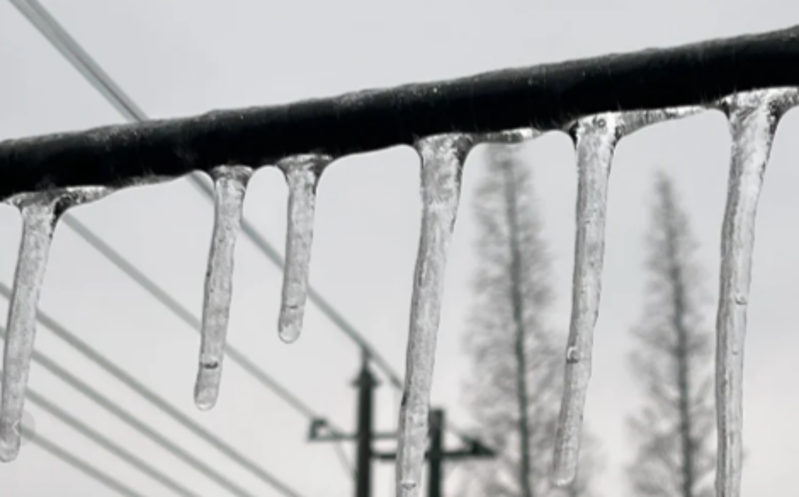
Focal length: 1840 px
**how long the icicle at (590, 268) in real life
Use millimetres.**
130 mm

